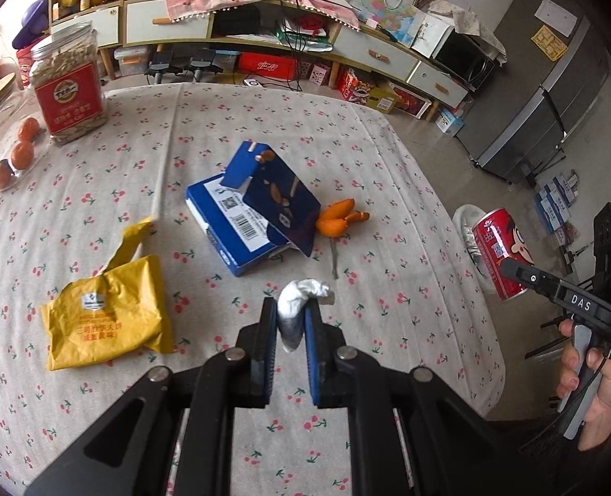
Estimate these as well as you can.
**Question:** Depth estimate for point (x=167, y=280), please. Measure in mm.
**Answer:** 178 mm

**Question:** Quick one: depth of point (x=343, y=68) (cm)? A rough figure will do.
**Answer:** 102 cm

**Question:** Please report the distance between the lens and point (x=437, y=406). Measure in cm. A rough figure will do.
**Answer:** 5 cm

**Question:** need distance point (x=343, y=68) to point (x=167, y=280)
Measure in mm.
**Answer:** 1299 mm

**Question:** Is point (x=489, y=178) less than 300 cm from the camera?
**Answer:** Yes

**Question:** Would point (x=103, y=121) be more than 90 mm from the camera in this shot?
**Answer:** Yes

